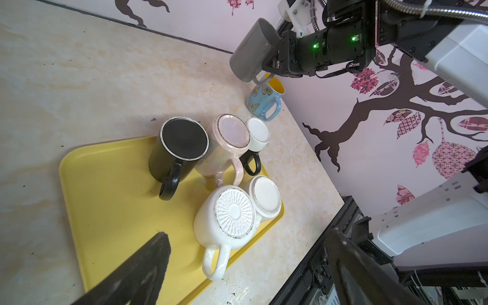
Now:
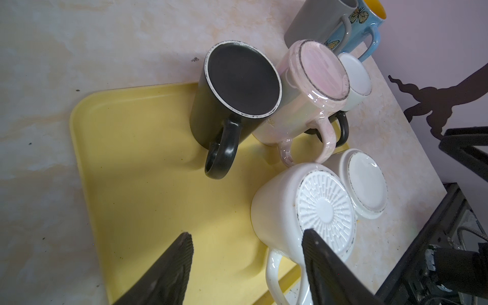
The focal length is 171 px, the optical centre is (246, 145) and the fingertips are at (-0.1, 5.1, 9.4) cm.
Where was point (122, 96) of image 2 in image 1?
[97, 148]
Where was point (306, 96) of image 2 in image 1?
[222, 146]
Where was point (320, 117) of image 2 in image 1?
[233, 157]
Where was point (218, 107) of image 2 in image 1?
[167, 156]
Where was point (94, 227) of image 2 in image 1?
[75, 240]
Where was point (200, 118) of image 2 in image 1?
[156, 162]
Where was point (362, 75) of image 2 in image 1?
[263, 130]
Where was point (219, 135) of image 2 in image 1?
[169, 172]
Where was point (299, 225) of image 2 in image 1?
[216, 220]
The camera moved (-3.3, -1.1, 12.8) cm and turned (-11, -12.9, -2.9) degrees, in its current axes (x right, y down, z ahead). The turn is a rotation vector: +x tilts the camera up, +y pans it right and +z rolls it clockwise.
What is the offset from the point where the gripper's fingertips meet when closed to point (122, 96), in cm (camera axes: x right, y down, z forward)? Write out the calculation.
Same point in image 1: (97, 148)
Lens distortion: small
Corrected for the turn = (97, 148) rotated by (11, 12.9, 2.9) degrees = (153, 111)
Parallax in x = 153 - 122 = 31 px
Pixels from centre = 153 - 246 = -93 px
Depth = (focal length * move right - pixels from centre * move ahead) / parallax = (171 * (-3.3) - (-93) * 12.8) / 31 = (-564.3 - (-1190.4)) / 31 = 626.1 / 31 = 20.2 cm
Right of the camera ≈ -14.8 cm
Down from the camera ≈ -5.5 cm
Offset = (right, down, depth) - fingertips = (-14.8, -5.5, 20.2) - (-0.1, 5.1, 9.4) = (-14.7, -10.6, 10.8) cm
If I closed now, would that point be between the fingertips? no
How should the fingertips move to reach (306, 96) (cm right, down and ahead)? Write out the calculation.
Same point in image 1: (222, 146)
Lens distortion: small
Corrected for the turn = (222, 146) rotated by (11, 12.9, 2.9) degrees = (262, 113)
Parallax in x = 262 - 306 = -44 px
Pixels from centre = 262 - 246 = 16 px
Depth = (focal length * move right - pixels from centre * move ahead) / parallax = (171 * (-3.3) - 16 * 12.8) / (-44) = (-564.3 - 204.8) / (-44) = -769.1 / (-44) = 17.5 cm
Right of the camera ≈ 6.1 cm
Down from the camera ≈ -4.7 cm
Offset = (right, down, depth) - fingertips = (6.1, -4.7, 17.5) - (-0.1, 5.1, 9.4) = (6.2, -9.8, 8.1) cm
If I closed now, would that point be between the fingertips? no
